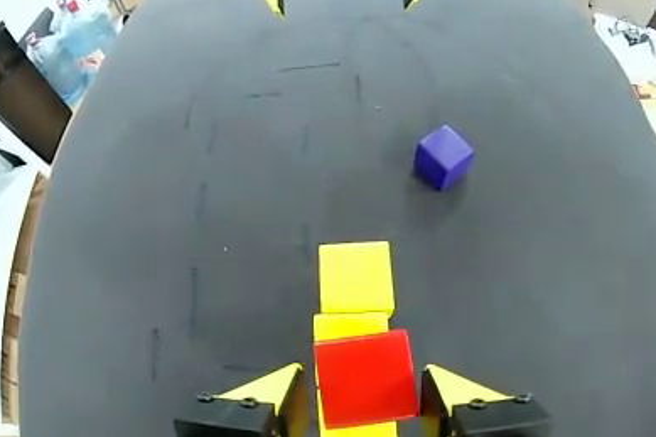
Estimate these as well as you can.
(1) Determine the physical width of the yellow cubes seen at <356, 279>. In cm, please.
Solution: around 3.0cm
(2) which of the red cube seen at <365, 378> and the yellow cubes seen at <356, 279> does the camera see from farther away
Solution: the yellow cubes
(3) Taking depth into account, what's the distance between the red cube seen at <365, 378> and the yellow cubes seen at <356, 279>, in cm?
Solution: around 4.8cm
